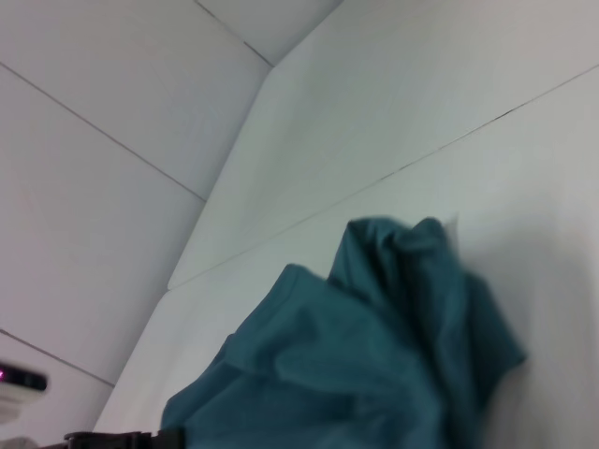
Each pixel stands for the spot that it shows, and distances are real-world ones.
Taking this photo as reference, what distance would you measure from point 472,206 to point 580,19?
0.580ft

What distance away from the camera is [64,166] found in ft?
3.224

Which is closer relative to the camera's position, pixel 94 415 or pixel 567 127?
pixel 567 127

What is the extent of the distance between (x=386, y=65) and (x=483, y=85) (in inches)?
9.81

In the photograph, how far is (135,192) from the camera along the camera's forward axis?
41.17 inches

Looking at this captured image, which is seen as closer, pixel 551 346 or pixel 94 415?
pixel 551 346

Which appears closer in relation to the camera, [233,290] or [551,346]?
[551,346]

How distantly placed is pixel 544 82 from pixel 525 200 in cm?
11.6

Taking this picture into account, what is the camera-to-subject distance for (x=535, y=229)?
0.364 metres

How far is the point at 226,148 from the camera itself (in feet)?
3.860

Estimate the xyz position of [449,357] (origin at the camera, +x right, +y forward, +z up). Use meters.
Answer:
(0.085, 0.333, -0.077)

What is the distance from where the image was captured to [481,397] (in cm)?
32.6

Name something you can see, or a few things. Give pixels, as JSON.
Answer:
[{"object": "shirt", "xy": [374, 355]}]

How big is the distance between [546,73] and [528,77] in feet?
0.062

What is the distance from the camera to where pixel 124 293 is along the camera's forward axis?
3.257 feet

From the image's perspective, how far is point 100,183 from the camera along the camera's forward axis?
1.012m

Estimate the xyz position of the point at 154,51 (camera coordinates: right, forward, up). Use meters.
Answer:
(-0.296, 1.125, 0.346)

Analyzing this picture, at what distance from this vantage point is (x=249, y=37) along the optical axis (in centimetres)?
122.5
